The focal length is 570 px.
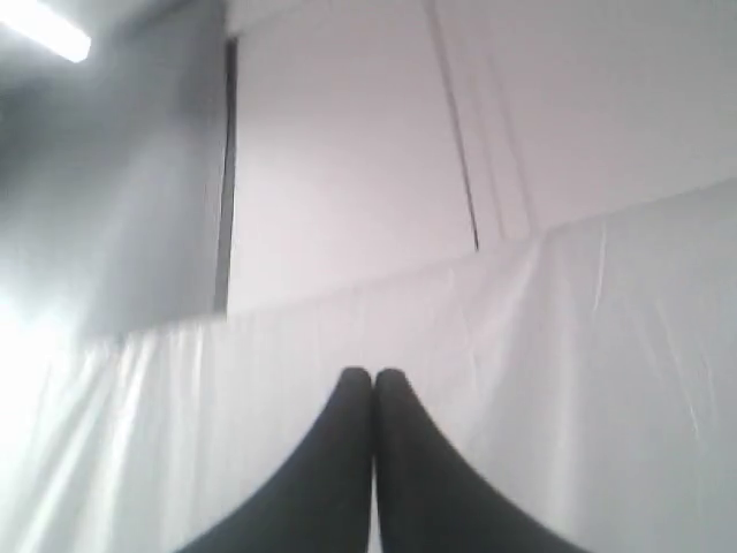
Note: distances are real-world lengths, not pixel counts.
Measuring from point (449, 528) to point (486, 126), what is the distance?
0.69 m

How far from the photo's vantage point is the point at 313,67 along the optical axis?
91.0 cm

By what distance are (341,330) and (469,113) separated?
0.32m

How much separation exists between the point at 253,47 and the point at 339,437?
3.340ft

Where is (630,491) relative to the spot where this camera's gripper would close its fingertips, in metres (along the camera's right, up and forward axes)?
(0.215, -0.163, 0.347)

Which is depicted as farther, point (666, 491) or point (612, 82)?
point (612, 82)

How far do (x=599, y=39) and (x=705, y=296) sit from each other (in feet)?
1.07

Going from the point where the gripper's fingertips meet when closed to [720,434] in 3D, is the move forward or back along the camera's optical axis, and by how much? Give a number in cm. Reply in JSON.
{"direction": "forward", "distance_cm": 33.9}

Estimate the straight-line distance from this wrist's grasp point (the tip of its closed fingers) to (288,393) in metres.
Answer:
0.59

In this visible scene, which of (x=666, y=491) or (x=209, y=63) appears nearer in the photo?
(x=666, y=491)

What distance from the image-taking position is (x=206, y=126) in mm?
1005

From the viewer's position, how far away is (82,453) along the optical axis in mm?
813

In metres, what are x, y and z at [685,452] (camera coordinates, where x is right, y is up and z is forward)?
(0.258, -0.162, 0.464)

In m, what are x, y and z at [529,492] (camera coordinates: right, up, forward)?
(0.143, -0.212, 0.505)

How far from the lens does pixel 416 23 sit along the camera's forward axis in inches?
32.53

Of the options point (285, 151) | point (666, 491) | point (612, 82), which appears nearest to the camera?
point (666, 491)

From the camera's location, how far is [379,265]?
0.73 metres

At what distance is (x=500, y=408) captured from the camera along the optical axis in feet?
1.80

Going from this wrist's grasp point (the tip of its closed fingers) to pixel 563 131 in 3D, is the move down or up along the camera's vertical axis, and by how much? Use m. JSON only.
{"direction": "up", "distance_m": 0.170}

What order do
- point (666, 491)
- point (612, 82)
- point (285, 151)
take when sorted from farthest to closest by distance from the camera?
1. point (285, 151)
2. point (612, 82)
3. point (666, 491)

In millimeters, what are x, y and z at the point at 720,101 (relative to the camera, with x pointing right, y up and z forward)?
(356, 151, 577)

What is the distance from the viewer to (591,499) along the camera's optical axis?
0.48 meters

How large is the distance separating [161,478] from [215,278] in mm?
289

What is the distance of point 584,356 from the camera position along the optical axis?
0.54 meters

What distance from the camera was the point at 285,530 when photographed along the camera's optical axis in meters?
0.06

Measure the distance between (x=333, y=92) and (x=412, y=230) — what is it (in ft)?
0.93

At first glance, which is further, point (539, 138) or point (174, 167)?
point (174, 167)
